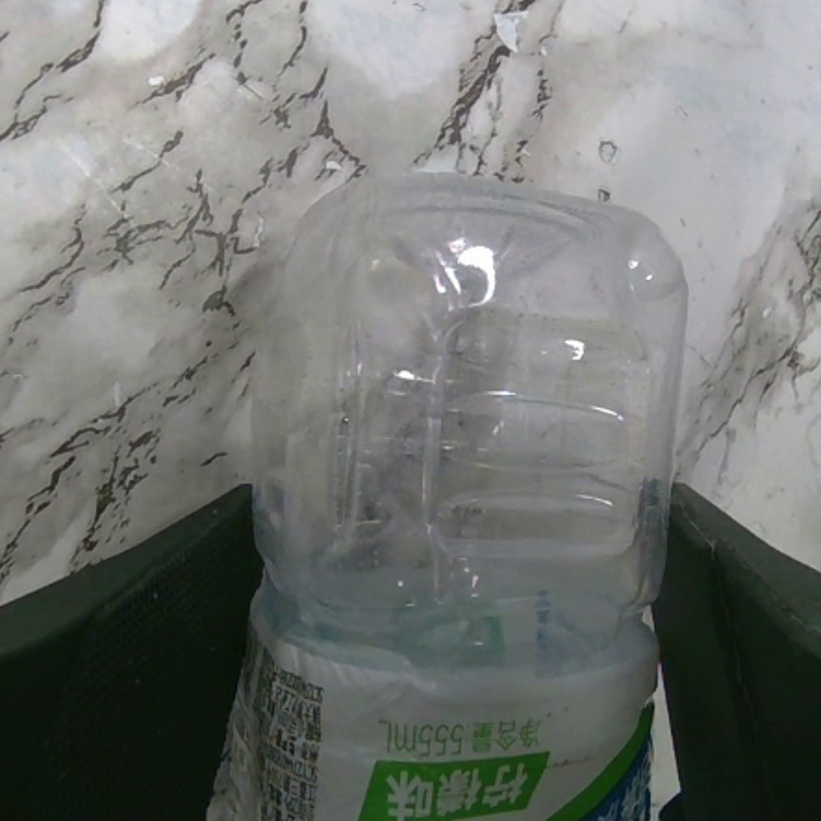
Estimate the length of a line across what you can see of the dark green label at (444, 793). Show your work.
True size ≈ 2.2 cm
Opposite edges: (366, 797), (533, 789)
Size in pixels = sqrt((533 - 366)^2 + (797 - 789)^2) = 167 px
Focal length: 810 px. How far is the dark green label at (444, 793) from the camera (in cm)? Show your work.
Distance from the camera = focal length * true size / size in pixels = 810 * 2.2 / 167 = 10.7 cm
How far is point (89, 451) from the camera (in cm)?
14.0
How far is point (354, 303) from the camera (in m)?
0.12
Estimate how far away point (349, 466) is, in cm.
11.4
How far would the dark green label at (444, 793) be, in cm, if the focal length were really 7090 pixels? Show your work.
Distance from the camera = focal length * true size / size in pixels = 7090 * 2.2 / 167 = 93.4 cm
